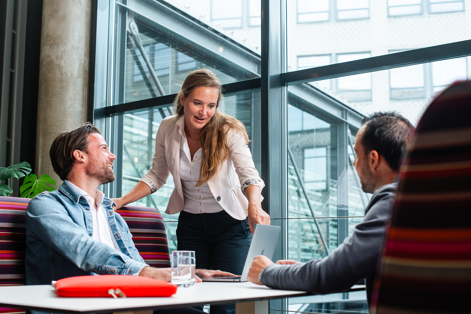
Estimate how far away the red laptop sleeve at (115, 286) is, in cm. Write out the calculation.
Edge pixels: (54, 286), (177, 286)
Real size: about 27.0 cm
Apparent size = 177 - 54 = 123 px
Focal length: about 420 px
Depth = focal length * real size / apparent size = 420 * 27.0 / 123 = 92.2 cm
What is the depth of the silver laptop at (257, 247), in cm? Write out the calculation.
Edge pixels: (203, 280), (280, 227)
Real size: about 31.6 cm
Apparent size = sqrt((280 - 203)^2 + (280 - 227)^2) = 93 px
Depth = focal length * real size / apparent size = 420 * 31.6 / 93 = 142.7 cm
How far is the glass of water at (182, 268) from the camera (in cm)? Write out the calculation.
Edge pixels: (183, 250), (179, 286)
Real size: about 10.3 cm
Apparent size = sqrt((183 - 179)^2 + (286 - 250)^2) = 36 px
Depth = focal length * real size / apparent size = 420 * 10.3 / 36 = 120.2 cm
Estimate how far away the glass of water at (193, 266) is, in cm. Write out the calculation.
Edge pixels: (193, 251), (192, 285)
Real size: about 9.9 cm
Apparent size = sqrt((193 - 192)^2 + (285 - 251)^2) = 34 px
Depth = focal length * real size / apparent size = 420 * 9.9 / 34 = 122.3 cm
